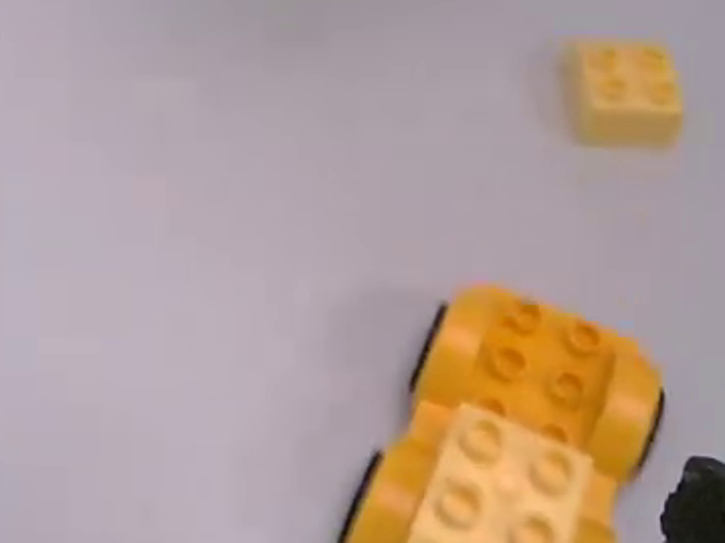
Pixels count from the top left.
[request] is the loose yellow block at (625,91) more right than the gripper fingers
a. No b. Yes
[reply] b
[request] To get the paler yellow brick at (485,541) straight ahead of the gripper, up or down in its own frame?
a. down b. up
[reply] a
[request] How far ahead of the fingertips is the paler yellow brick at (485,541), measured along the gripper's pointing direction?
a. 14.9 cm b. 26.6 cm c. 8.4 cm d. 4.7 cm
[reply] d
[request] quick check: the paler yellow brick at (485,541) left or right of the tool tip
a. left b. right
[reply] b
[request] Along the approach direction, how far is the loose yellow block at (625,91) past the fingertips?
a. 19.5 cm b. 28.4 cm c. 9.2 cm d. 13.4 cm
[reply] a
